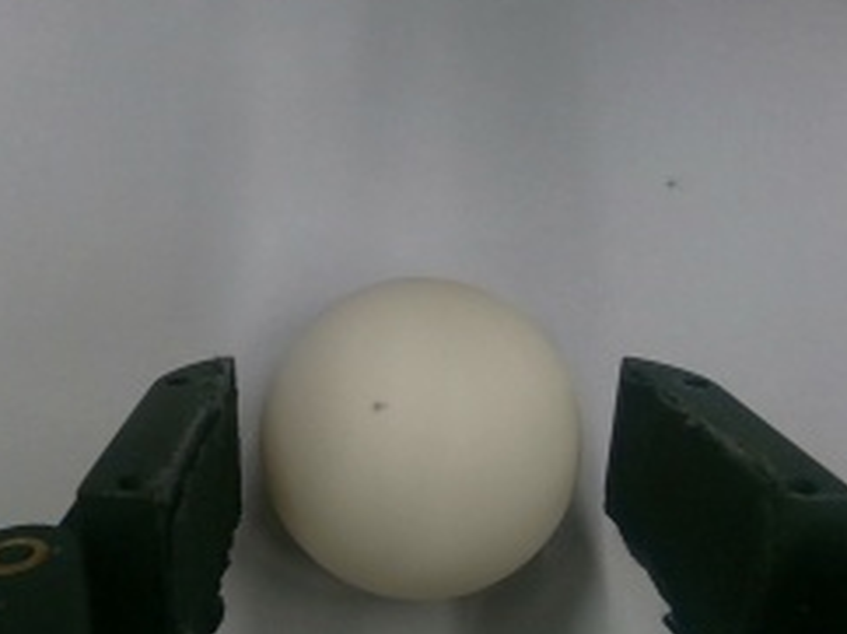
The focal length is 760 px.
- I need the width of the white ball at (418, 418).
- 3.5 cm
